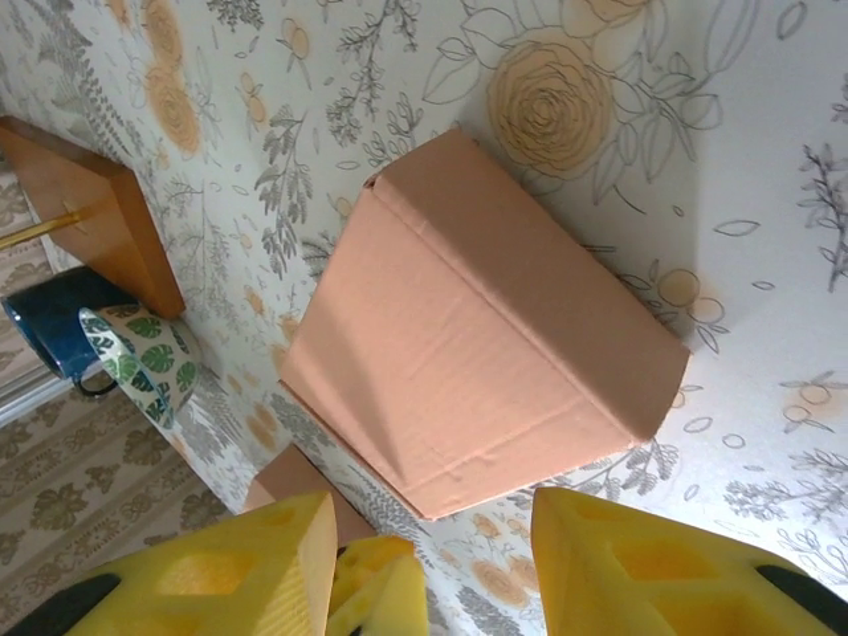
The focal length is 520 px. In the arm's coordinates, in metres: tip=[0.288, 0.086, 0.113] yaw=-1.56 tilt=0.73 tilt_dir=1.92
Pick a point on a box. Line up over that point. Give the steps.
Box: pixel (469, 351)
Spot straight below the gripper: (649, 271)
Offset right in the picture ≈ -0.030 m
Offset up in the picture ≈ -0.015 m
Picture right, in the arm's axes = (cos(yaw), sin(yaw)) = (cos(-1.56), sin(-1.56)) = (0.011, -1.000)
Picture up, in the arm's axes = (-sin(yaw), cos(yaw)) = (1.000, 0.011)
Move = offset right * picture right + offset up * picture up = -0.030 * (0.011, -1.000) + (-0.015) * (1.000, 0.011) = (-0.015, 0.030) m
Goal = tip + move = (0.288, 0.086) + (-0.015, 0.030) = (0.273, 0.116) m
Distance to move = sqrt((-0.015)^2 + 0.030^2) = 0.034 m
Lined up before the move (within 0.02 m)? 0.034 >= 0.02, so no
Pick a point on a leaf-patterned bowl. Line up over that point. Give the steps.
Leaf-patterned bowl: pixel (146, 350)
Spot straight below the gripper: (649, 271)
Offset right in the picture ≈ -0.324 m
Offset up in the picture ≈ -0.174 m
Picture right, in the arm's axes = (cos(yaw), sin(yaw)) = (cos(-1.56), sin(-1.56)) = (0.011, -1.000)
Picture up, in the arm's axes = (-sin(yaw), cos(yaw)) = (1.000, 0.011)
Move = offset right * picture right + offset up * picture up = -0.324 * (0.011, -1.000) + (-0.174) * (1.000, 0.011) = (-0.178, 0.322) m
Goal = tip + move = (0.288, 0.086) + (-0.178, 0.322) = (0.110, 0.408) m
Distance to move = sqrt((-0.178)^2 + 0.322^2) = 0.368 m
Lined up before the move (within 0.02 m)? 0.368 >= 0.02, so no
